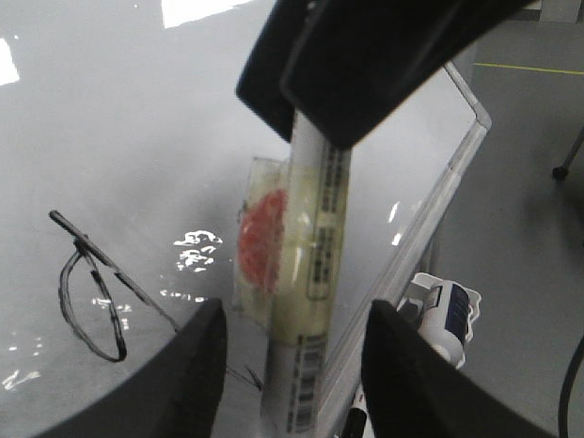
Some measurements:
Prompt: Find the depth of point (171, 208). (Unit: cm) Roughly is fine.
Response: 21

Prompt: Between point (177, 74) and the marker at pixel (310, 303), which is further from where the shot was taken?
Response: point (177, 74)

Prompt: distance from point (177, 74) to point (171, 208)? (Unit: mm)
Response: 77

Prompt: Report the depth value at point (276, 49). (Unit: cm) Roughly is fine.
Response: 11

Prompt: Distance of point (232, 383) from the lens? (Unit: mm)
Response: 202

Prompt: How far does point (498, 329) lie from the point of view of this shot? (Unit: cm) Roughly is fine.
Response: 158

